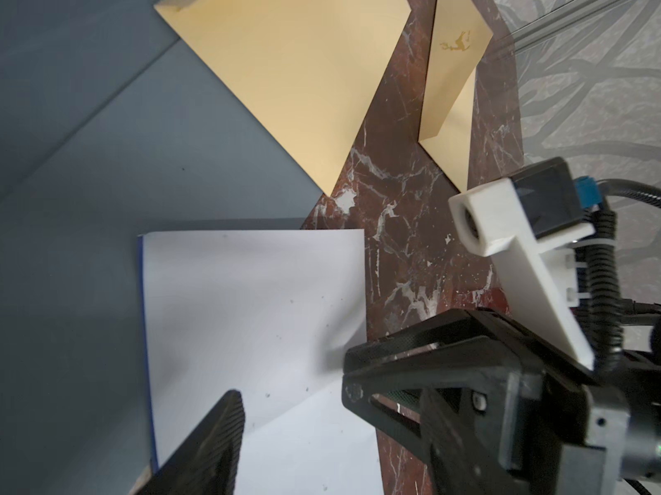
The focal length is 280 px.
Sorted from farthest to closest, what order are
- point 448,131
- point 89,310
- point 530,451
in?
point 448,131 > point 530,451 > point 89,310

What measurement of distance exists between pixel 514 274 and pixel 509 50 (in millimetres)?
621

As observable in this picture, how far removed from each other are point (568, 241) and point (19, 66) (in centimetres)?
21.0

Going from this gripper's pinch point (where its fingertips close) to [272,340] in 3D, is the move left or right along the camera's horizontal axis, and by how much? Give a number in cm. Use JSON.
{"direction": "left", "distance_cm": 3.0}

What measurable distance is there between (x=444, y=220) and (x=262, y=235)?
0.706 feet

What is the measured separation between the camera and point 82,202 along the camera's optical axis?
92mm

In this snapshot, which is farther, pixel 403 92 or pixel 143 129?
pixel 403 92

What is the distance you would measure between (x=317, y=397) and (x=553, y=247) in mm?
137

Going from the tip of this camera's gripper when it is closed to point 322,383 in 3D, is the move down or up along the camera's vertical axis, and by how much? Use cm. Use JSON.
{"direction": "down", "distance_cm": 2.3}

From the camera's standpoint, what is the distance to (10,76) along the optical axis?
0.271 feet

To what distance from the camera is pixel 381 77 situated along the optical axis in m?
0.22

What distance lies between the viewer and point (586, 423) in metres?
0.10

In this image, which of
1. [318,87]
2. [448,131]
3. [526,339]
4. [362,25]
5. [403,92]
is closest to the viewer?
[526,339]

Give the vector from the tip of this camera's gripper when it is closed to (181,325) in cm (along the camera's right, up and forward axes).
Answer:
(-6.0, 2.1, 1.6)

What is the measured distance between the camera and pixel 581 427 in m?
0.10

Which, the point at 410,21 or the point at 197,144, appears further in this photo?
the point at 410,21

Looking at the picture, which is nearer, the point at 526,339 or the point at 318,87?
the point at 526,339

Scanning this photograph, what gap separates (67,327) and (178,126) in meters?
0.08

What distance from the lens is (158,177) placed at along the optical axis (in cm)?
10.8

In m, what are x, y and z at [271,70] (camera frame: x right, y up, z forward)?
(-0.031, 0.088, 0.147)

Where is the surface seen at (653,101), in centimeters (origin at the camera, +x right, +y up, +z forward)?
(57.7, 24.5, 49.1)

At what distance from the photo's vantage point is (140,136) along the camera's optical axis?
0.10 metres

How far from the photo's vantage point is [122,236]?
9.9cm

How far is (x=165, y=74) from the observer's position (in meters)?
0.11

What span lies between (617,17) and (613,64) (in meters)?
0.08

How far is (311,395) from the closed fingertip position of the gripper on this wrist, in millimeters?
66

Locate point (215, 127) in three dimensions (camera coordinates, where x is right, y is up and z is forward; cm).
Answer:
(-5.1, 5.1, 12.5)
